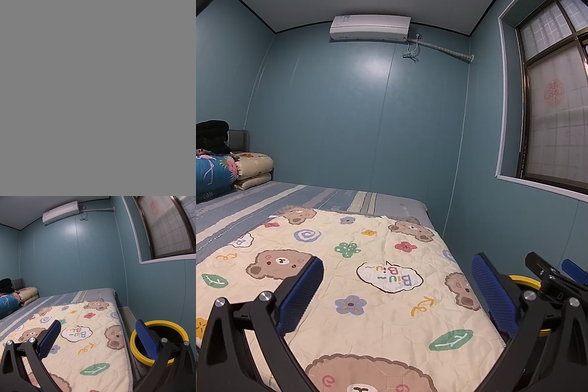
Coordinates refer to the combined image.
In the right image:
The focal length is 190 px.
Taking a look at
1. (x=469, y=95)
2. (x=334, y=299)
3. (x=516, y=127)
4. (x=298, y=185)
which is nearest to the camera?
(x=334, y=299)

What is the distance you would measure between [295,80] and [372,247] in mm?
2194

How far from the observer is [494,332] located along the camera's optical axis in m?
0.286

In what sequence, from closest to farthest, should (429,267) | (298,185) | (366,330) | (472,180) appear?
(366,330)
(429,267)
(472,180)
(298,185)

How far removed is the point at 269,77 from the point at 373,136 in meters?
1.735

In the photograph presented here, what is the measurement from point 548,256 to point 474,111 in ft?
4.767

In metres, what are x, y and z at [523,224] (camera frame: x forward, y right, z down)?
(0.735, 0.647, 0.131)

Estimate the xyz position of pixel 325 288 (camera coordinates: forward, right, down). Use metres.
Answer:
(0.433, -0.180, 0.247)

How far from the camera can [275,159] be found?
74.13 inches

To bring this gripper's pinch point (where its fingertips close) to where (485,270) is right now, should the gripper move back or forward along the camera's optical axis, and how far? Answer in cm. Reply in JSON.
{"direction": "back", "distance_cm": 3.3}

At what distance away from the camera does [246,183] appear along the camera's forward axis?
53.34 inches

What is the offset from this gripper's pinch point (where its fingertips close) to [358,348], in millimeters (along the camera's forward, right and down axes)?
(128, -70, 245)

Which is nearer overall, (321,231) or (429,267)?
(429,267)

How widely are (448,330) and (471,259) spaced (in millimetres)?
1049

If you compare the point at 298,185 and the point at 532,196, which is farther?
the point at 298,185

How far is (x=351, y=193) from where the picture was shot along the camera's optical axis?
1781mm

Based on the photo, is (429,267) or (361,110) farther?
(361,110)

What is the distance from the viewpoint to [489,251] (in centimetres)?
101.2

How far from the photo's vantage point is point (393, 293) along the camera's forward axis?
17.72 inches

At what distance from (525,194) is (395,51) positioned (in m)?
1.979

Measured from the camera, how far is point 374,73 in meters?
1.706

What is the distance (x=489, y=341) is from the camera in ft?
0.855

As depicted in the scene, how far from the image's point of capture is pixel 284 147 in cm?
185.7

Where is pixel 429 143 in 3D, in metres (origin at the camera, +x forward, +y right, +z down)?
(1.842, 0.389, -0.555)

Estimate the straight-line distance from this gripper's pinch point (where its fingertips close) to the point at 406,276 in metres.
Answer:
0.448

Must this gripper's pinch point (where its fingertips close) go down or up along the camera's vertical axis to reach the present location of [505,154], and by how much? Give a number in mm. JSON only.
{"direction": "up", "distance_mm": 327}

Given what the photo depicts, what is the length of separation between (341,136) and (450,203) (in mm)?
1382
